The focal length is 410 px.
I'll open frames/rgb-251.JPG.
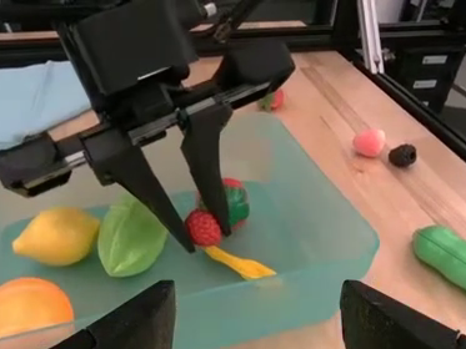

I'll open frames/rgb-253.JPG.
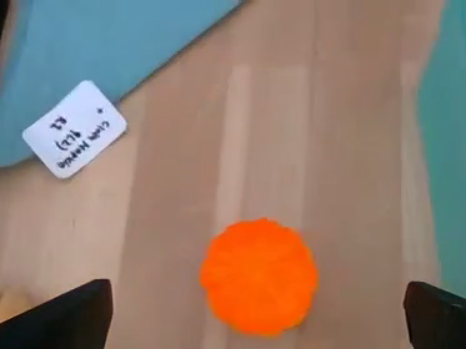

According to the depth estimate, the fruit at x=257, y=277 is 16.4 cm from the camera.
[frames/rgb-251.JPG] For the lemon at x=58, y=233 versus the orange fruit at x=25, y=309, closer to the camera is the orange fruit.
